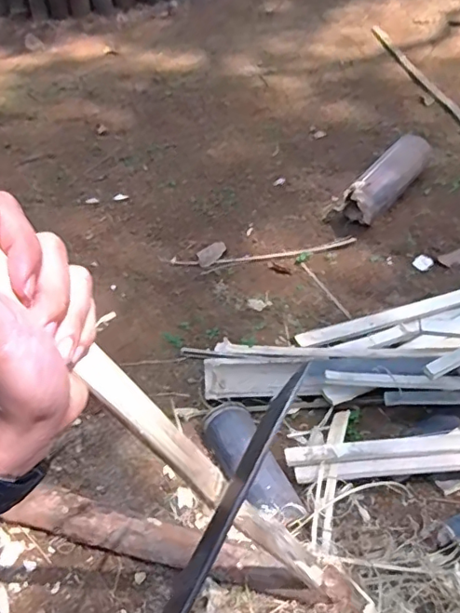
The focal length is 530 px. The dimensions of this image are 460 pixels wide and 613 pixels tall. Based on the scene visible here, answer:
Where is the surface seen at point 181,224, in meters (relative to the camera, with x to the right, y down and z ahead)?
(-0.131, -0.208, 1.450)

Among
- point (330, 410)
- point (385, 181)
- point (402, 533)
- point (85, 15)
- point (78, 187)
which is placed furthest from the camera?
point (85, 15)

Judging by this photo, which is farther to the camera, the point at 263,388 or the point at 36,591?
the point at 263,388

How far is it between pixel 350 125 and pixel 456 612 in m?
1.460

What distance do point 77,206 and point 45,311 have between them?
1351 mm

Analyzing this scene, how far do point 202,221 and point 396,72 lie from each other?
3.430 feet

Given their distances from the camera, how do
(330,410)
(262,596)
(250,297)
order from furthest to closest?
1. (250,297)
2. (330,410)
3. (262,596)

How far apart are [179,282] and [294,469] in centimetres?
58.2

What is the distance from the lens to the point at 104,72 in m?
2.140

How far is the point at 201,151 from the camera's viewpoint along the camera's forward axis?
1.680 m

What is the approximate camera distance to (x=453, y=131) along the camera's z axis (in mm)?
1709

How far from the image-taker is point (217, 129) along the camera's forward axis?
1.795 m

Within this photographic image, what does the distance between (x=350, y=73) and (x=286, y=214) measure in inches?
33.17

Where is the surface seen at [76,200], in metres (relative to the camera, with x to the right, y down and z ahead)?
(-0.431, -0.287, 1.544)

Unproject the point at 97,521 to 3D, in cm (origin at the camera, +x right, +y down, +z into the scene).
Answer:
(-20.6, 33.3, 77.2)

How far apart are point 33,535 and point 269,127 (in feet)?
4.618

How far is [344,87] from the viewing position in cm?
195.7

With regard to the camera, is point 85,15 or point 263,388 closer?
point 263,388

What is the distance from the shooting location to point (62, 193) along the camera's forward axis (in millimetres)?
1580

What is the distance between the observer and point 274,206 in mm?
1492

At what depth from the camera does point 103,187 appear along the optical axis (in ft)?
5.273

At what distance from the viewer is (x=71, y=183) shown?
1.624 meters

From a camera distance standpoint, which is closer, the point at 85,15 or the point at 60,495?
the point at 60,495
